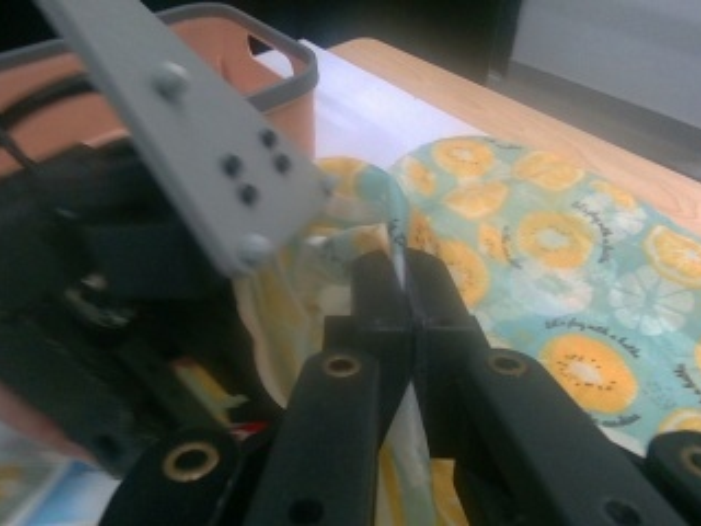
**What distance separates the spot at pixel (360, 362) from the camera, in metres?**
The camera is 0.073m from the spot at pixel (360, 362).

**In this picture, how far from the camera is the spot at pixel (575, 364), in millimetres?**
The depth is 248mm.

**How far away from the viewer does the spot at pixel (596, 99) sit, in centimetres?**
I'd estimate 158.7cm.

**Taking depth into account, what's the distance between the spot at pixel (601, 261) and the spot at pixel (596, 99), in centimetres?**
I get 156.5cm.

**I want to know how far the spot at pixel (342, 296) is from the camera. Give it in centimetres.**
Roughly 12.6cm.

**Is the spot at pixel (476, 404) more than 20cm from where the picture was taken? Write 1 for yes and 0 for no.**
0

